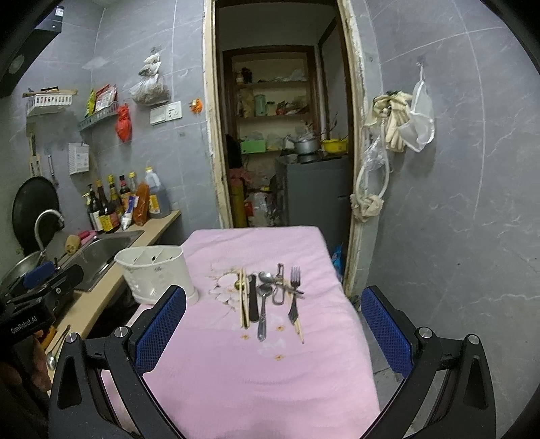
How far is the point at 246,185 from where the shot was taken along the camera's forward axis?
2050mm

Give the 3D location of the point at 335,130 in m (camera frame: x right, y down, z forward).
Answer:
(0.568, -0.861, 1.637)

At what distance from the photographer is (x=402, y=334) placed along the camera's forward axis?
0.206ft

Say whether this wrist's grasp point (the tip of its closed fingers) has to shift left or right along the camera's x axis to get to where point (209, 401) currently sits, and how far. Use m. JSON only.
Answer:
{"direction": "left", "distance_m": 0.094}

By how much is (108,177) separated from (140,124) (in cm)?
33.0

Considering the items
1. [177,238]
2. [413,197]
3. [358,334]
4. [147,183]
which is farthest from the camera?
[177,238]

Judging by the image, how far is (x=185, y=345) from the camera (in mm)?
314

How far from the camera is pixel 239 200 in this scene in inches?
74.11

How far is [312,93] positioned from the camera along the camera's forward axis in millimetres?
1784

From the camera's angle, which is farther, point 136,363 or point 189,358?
point 189,358

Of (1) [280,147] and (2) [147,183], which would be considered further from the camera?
(1) [280,147]

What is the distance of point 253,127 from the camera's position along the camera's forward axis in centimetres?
205.4

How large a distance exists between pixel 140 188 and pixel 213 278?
670 millimetres

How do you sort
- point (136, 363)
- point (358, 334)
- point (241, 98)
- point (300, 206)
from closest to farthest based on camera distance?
point (136, 363) → point (358, 334) → point (300, 206) → point (241, 98)

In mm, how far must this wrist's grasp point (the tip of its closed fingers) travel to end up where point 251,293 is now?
340

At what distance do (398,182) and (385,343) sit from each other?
3.062ft

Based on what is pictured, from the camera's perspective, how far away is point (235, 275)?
1.660 ft

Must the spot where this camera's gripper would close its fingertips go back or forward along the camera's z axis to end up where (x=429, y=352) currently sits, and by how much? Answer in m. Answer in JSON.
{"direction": "back", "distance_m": 0.080}

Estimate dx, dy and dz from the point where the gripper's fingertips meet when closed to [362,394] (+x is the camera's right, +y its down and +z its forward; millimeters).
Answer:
(134, 210, 79)

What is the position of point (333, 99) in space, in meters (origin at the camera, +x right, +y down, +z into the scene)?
(0.551, -1.134, 1.531)

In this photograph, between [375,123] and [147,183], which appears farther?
[147,183]

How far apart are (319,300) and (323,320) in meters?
0.055

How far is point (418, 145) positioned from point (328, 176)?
2.645 ft

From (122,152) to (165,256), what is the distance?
0.835 meters

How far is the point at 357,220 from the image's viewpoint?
1009mm

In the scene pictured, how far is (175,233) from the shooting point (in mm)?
1050

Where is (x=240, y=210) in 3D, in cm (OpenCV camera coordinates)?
(-29.2, -15.5, 191.1)
